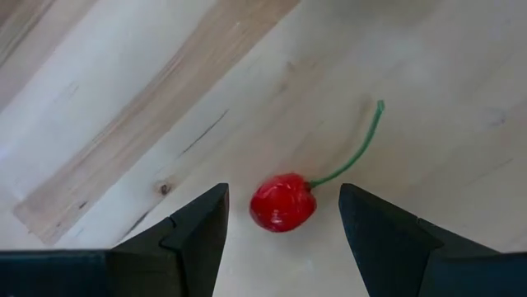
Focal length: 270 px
If you read the image row by row starting at the top edge, which of the green stem at (357, 155) or the red cherry at (282, 202) comes up first?
the green stem
To slide the green stem at (357, 155) away from the centre of the photo, which side of it should I push, right or left?
left
